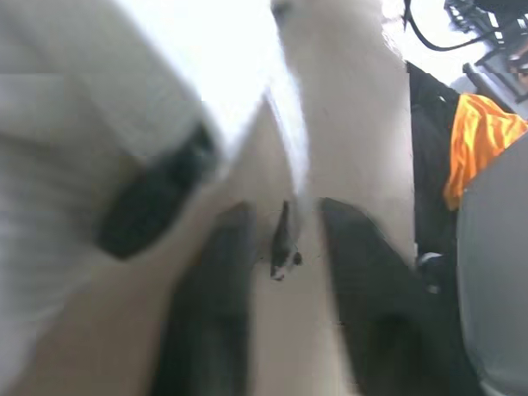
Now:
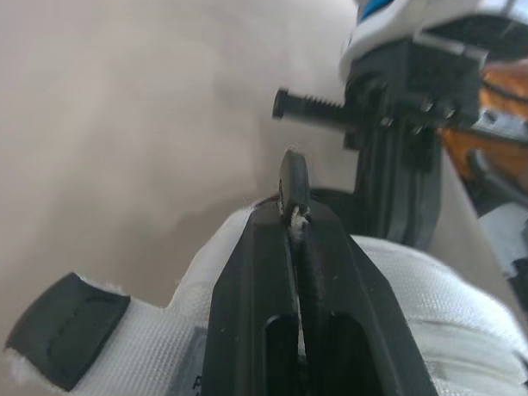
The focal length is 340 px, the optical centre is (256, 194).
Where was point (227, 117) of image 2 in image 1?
out of view
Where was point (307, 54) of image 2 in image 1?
out of view
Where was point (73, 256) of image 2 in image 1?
out of view
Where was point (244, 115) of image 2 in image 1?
out of view
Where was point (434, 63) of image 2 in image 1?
out of view
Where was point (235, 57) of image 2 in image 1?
out of view
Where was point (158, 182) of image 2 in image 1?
out of view
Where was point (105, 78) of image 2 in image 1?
out of view
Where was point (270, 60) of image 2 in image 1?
out of view
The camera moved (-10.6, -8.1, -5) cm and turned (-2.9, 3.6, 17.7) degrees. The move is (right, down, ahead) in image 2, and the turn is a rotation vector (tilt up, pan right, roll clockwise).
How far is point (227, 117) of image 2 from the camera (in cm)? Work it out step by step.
Match in image 1: out of view, so can't triangulate
Estimated depth ≈ 18.2 cm
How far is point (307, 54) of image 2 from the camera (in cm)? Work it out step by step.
Match in image 1: out of view, so can't triangulate
Estimated depth ≈ 26.5 cm
